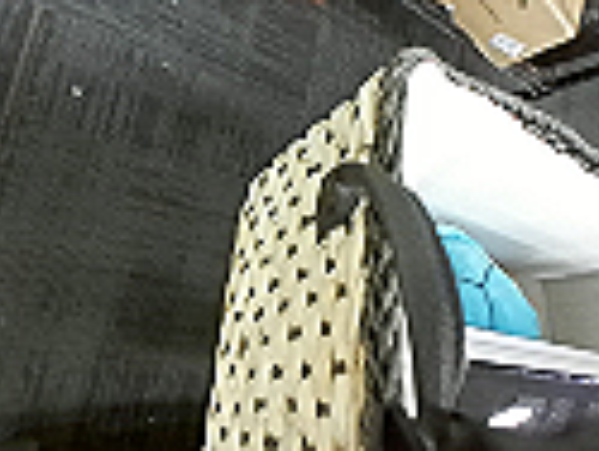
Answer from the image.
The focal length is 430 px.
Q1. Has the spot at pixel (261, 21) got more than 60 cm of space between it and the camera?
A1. Yes.

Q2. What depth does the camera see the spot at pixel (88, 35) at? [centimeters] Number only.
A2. 64.6

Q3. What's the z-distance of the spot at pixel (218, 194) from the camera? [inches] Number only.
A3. 28.5

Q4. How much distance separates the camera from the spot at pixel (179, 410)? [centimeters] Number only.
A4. 66.5

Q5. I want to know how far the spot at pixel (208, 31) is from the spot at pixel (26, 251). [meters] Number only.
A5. 0.441

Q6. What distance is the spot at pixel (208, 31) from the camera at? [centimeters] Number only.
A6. 73.8

